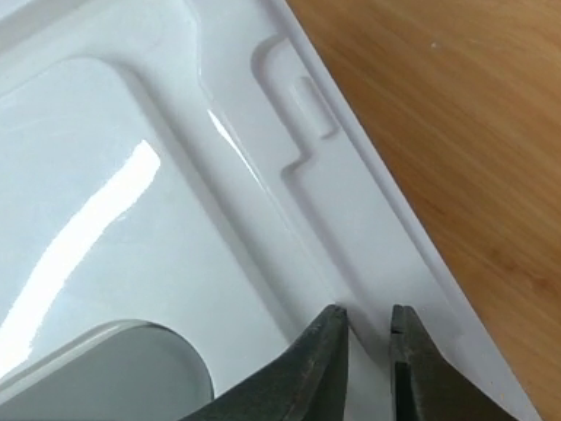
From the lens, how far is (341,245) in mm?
144

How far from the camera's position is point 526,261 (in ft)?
0.937

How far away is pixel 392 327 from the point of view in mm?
130

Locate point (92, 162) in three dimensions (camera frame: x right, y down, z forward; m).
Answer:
(-0.045, -0.012, 0.165)

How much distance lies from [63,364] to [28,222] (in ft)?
0.119

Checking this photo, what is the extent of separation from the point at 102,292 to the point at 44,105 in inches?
1.90

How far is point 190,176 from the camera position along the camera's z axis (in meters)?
0.161

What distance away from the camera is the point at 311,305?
152mm

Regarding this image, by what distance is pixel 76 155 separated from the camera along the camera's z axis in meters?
0.166

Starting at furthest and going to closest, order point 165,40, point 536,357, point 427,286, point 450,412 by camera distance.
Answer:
point 536,357
point 165,40
point 427,286
point 450,412

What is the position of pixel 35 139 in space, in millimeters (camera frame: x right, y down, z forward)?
(-59, -17, 168)

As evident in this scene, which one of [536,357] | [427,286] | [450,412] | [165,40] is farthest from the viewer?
[536,357]

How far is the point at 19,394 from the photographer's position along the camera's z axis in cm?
16.5

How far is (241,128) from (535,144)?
0.620ft

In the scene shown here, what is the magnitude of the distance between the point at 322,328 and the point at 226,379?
0.143 ft

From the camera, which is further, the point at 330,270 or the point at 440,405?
the point at 330,270

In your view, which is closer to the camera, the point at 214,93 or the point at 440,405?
the point at 440,405

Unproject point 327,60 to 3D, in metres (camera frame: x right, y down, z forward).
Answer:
(0.023, -0.072, 0.304)

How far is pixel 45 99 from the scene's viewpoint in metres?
0.168

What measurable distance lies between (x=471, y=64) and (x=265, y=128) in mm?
179

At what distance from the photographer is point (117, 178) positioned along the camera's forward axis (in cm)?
16.4

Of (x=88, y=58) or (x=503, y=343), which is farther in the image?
(x=503, y=343)

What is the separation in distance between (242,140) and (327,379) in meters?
0.063
